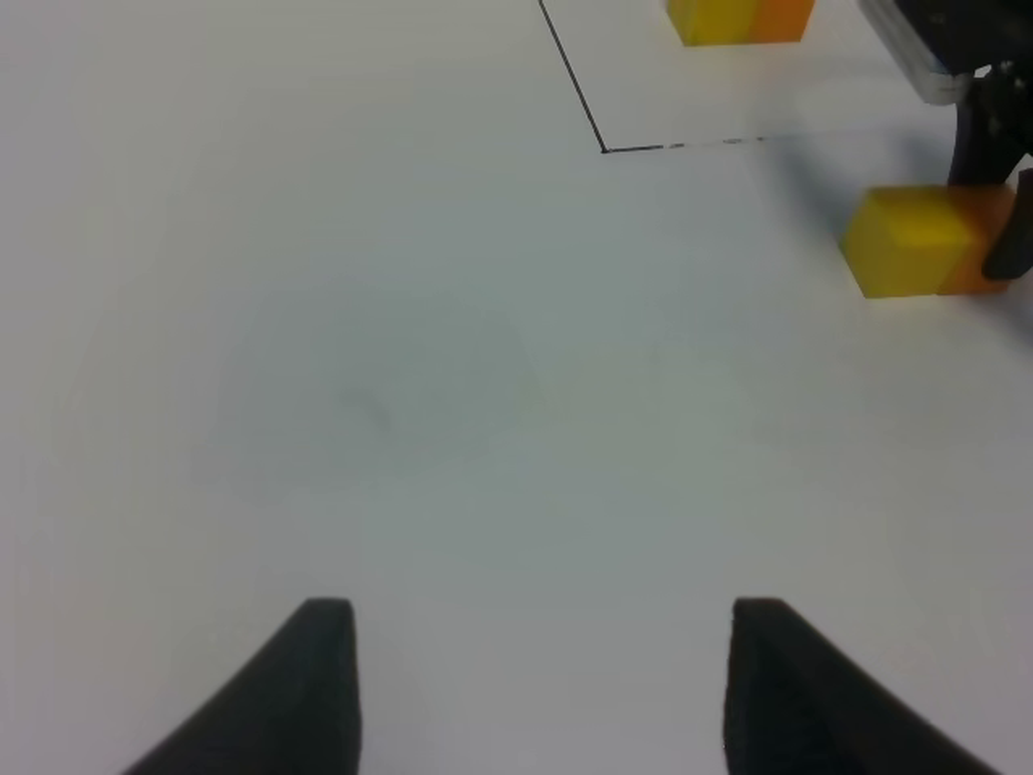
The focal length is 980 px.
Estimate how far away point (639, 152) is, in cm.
54.1
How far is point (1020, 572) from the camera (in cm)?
39.9
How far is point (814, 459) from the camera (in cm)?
42.6
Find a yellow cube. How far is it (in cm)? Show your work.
Location: (912, 242)
Opposite edges: (928, 185), (929, 293)
Size in the image = √((929 − 928)² + (293 − 185)²) = 108 px
True size ≈ 5.2 cm
Distance = focal length × true size / size in the image = 980 × 5.2 / 108 = 47.2 cm
